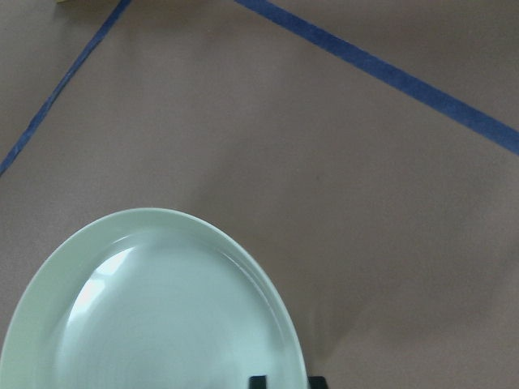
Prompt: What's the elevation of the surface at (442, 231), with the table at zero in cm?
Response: 0.0 centimetres.

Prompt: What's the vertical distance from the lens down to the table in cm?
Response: 19.5 centimetres.

